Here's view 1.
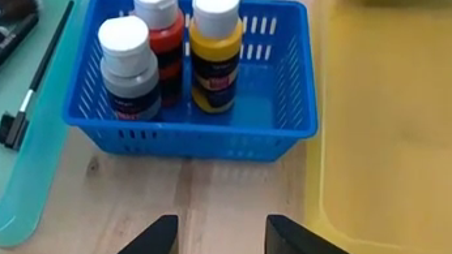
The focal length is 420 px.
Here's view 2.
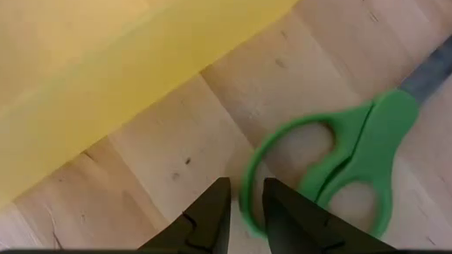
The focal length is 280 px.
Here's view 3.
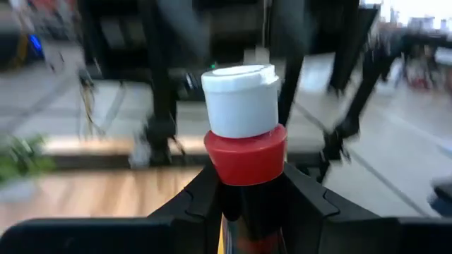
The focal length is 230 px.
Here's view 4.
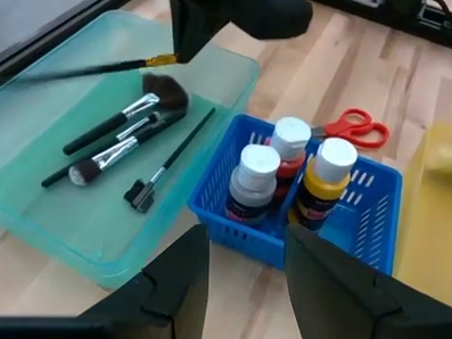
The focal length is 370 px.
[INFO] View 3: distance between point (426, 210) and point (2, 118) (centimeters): 427.9
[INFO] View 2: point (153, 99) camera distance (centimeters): 10.8
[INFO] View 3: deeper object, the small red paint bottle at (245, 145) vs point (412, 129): point (412, 129)
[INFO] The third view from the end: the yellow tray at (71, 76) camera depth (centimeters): 10.8
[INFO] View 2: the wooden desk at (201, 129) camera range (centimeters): 10.9
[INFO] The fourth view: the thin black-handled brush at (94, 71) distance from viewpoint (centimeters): 41.4
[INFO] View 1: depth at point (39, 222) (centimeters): 26.7
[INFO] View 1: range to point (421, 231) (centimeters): 28.7
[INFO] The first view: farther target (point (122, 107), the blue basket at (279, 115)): blue basket at (279, 115)
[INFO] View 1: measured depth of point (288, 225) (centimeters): 9.9
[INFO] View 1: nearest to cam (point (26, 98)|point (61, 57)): point (61, 57)
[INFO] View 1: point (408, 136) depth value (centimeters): 32.8
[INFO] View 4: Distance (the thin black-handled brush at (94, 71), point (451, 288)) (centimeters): 41.7
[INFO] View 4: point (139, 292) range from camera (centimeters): 6.4
